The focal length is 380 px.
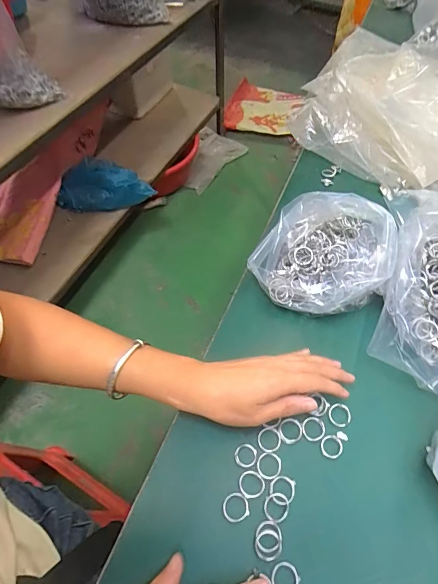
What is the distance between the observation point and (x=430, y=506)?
328 millimetres

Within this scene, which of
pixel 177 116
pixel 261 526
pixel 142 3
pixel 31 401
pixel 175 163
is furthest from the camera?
pixel 177 116

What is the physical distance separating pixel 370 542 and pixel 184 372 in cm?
21.6

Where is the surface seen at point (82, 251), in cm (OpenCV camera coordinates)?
(-40.3, -12.2, 114.8)

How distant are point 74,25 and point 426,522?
1243 millimetres

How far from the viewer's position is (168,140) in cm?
134.9

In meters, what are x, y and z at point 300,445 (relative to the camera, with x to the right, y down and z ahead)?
(0.078, 0.144, 0.353)

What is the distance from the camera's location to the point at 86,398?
1.11 meters

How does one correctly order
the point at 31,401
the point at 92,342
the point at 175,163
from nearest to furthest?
the point at 92,342 → the point at 31,401 → the point at 175,163

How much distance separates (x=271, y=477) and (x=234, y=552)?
63 mm

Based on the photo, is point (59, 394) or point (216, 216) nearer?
point (59, 394)

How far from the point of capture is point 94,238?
1158mm

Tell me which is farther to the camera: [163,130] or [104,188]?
[163,130]

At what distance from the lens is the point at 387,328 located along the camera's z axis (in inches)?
15.51

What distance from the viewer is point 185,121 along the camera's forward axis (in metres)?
1.41

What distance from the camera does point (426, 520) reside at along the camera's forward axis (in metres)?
0.32

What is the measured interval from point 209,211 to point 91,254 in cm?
52.9

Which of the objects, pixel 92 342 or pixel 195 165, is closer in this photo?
pixel 92 342

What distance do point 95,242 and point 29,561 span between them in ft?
2.99

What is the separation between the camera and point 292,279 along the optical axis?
0.42m

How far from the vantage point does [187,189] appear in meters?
1.48

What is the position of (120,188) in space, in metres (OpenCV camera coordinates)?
(-0.288, -0.308, 1.134)

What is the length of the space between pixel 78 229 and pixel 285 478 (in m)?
1.00
